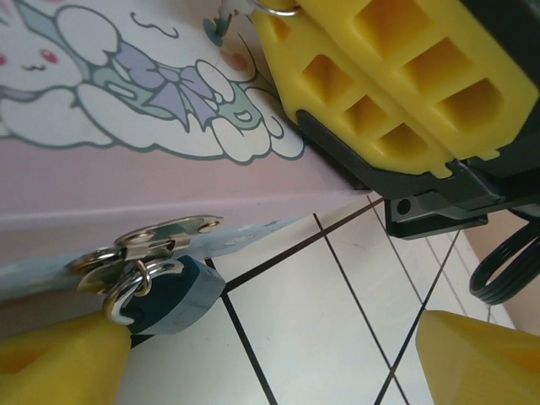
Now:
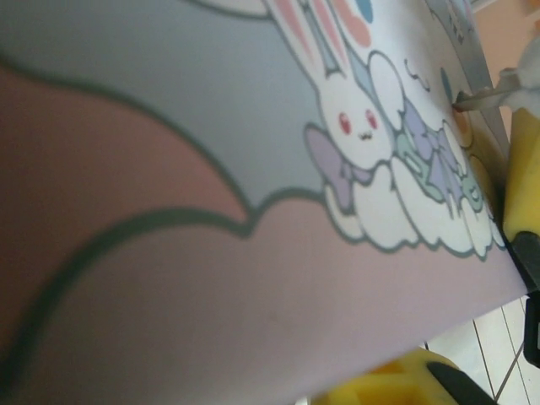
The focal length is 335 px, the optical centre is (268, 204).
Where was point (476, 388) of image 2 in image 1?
on the gripper
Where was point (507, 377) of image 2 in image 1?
[434, 285]
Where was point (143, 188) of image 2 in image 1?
out of view
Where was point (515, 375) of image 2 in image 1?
[442, 282]
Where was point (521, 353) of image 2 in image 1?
[446, 263]
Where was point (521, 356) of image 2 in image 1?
[446, 266]
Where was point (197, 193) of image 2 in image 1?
out of view
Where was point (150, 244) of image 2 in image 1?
out of view
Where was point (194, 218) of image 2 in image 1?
out of view
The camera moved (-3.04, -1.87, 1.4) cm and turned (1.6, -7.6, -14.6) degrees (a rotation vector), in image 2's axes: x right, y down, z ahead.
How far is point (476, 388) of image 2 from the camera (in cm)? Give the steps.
In image 1: it moves with the camera, so can't triangulate
Depth ≈ 5.5 cm
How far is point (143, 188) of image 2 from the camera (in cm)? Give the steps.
In image 1: out of view, so can't triangulate
Depth ≈ 3.4 cm
